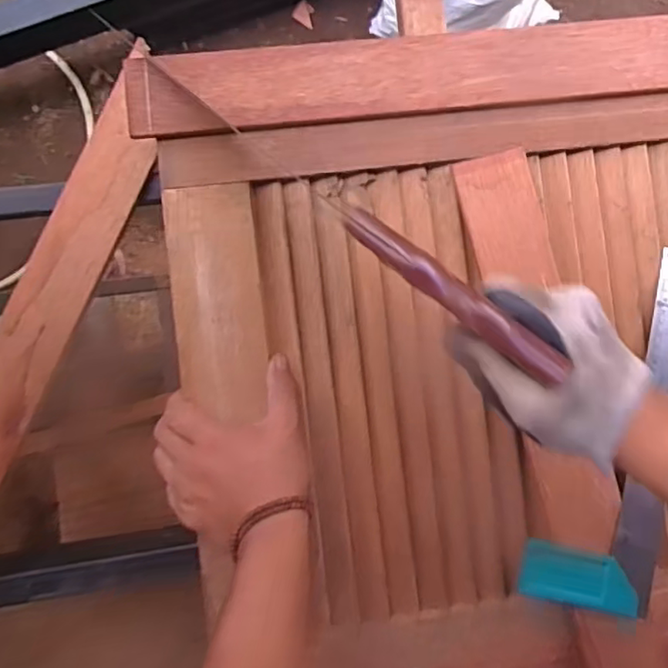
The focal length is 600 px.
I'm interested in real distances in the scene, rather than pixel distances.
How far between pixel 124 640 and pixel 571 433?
1.00m

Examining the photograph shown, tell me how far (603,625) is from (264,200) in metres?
0.46

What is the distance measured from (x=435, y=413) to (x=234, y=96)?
319 millimetres

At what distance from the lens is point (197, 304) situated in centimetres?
52.1

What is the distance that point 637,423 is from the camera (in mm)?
323

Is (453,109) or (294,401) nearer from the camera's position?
(453,109)

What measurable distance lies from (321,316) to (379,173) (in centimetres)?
13.3

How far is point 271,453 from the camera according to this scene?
0.50 metres

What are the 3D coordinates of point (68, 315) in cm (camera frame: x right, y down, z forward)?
(-24.6, -2.6, 63.0)

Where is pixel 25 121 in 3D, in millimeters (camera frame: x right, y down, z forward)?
(-830, -594, 1725)

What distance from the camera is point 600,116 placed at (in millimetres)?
480

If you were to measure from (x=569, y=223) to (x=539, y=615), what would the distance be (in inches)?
13.16

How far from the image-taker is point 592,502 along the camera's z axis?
1.665ft

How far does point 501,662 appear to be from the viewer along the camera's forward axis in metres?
0.54

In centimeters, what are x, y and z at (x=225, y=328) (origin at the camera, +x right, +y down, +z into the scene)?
(-8.5, -0.9, 52.2)

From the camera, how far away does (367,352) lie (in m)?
0.54

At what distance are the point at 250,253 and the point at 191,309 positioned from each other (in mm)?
64

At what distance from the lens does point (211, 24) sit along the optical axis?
1620mm

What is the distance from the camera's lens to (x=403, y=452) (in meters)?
0.55

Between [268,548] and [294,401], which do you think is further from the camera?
[294,401]

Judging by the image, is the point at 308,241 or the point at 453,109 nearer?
the point at 453,109
